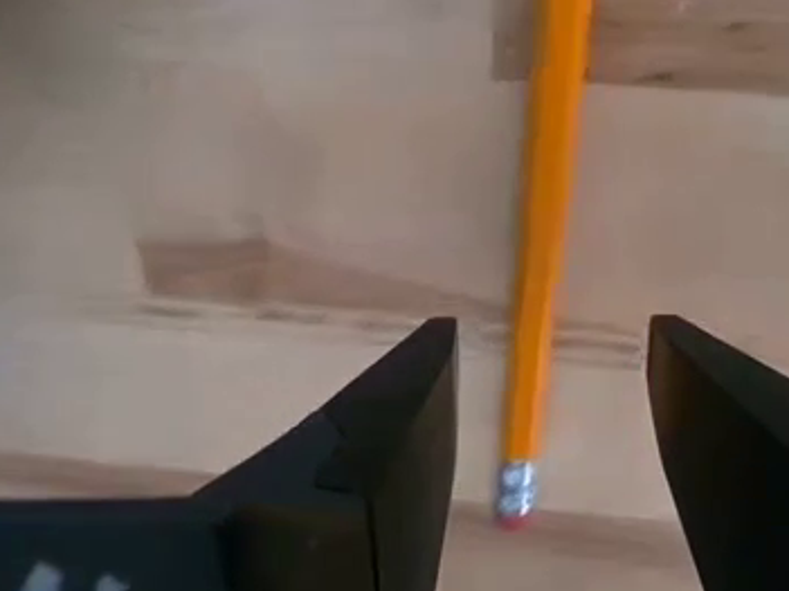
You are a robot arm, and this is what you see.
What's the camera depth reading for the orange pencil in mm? 103 mm
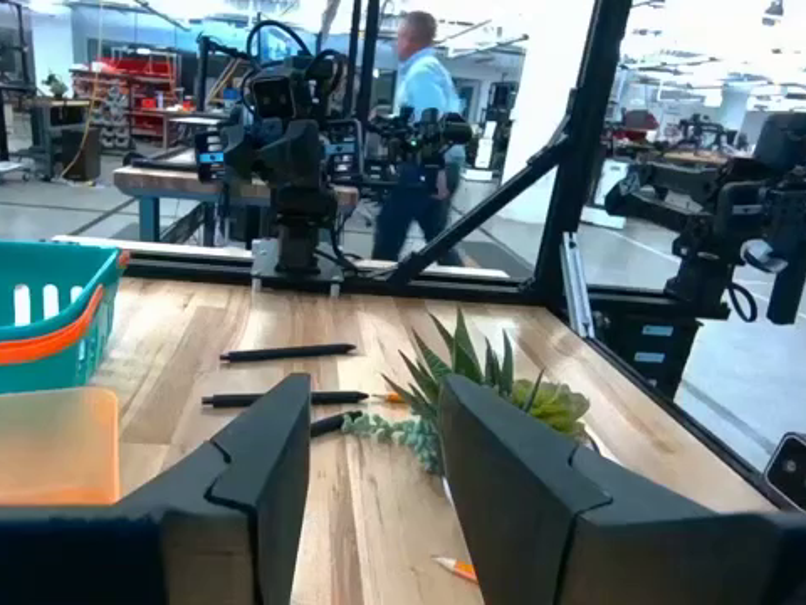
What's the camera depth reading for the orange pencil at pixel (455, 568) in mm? 321 mm
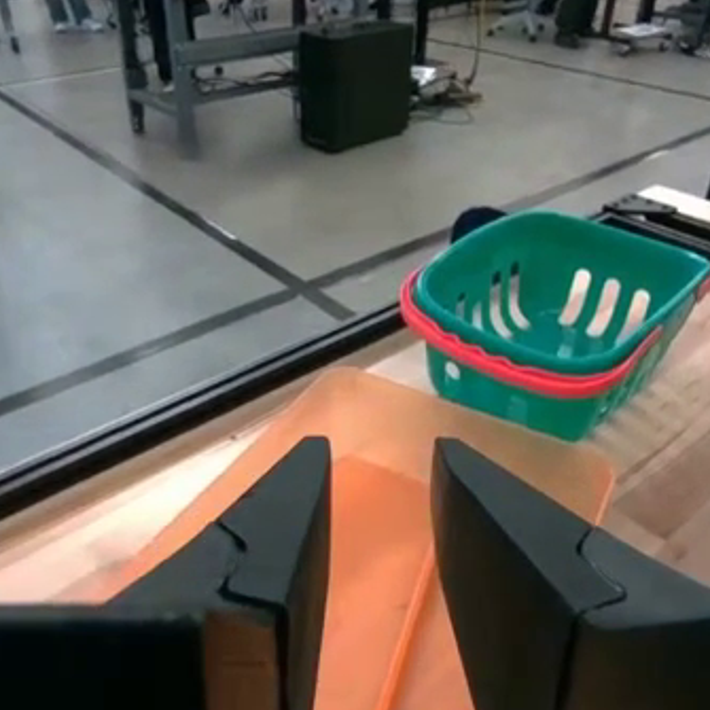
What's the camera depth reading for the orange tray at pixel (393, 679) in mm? 341 mm
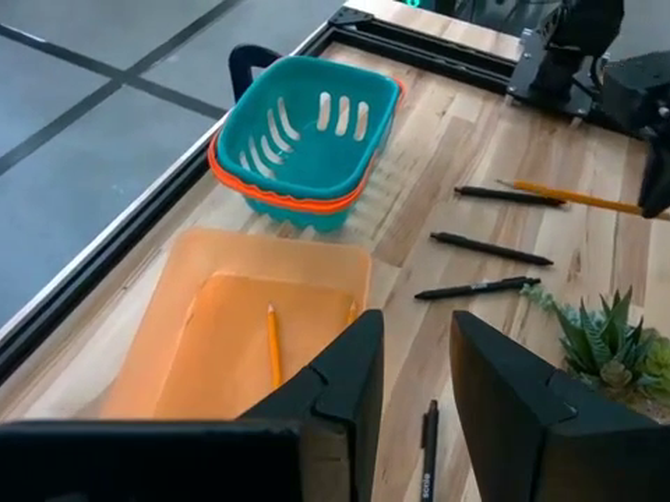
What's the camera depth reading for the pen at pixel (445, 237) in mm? 530 mm
